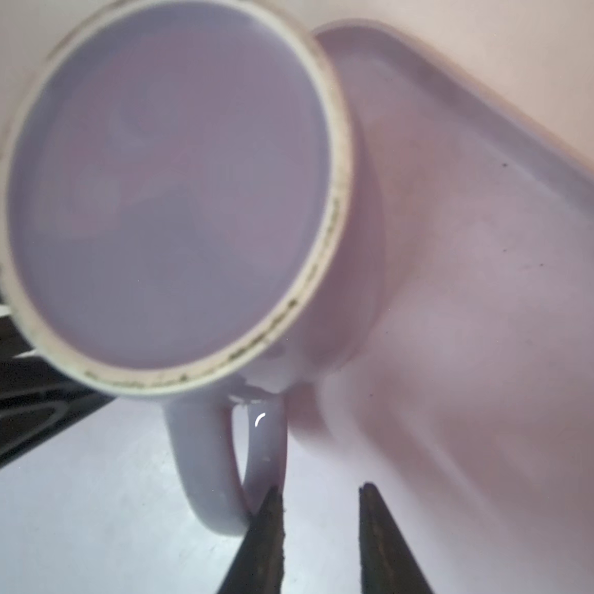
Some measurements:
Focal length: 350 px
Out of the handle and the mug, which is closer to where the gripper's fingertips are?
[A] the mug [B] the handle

[B] the handle

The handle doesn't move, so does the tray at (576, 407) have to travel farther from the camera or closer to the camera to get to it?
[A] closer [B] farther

[A] closer

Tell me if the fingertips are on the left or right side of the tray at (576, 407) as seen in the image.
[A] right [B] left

[B] left

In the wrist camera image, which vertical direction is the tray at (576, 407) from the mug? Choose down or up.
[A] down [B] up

[A] down

